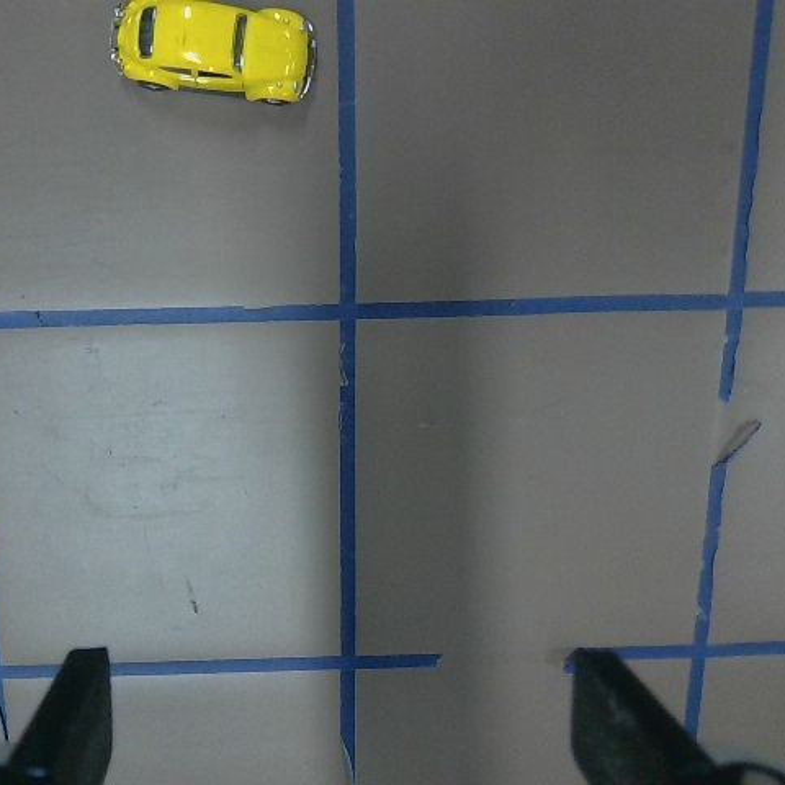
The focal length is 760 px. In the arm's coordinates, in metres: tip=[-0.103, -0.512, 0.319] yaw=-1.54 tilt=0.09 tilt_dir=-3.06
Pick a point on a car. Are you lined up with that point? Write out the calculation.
Car: pixel (169, 44)
Where the gripper would land: (294, 386)
Error right in the image ~ -0.068 m
Error up in the image ~ 0.195 m
Image right, in the arm's axes = (cos(yaw), sin(yaw)) = (cos(-1.54), sin(-1.54)) = (0.031, -1.000)
Image up, in the arm's axes = (-sin(yaw), cos(yaw)) = (1.000, 0.031)
Move = error right * image right + error up * image up = -0.068 * (0.031, -1.000) + 0.195 * (1.000, 0.031) = (0.193, 0.074) m
Target = tip + move = (-0.103, -0.512) + (0.193, 0.074) = (0.090, -0.438) m
Distance to move = sqrt(0.193**2 + 0.074**2) = 0.207 m
Lined up (within 0.02 m)? 0.207 >= 0.02, so no
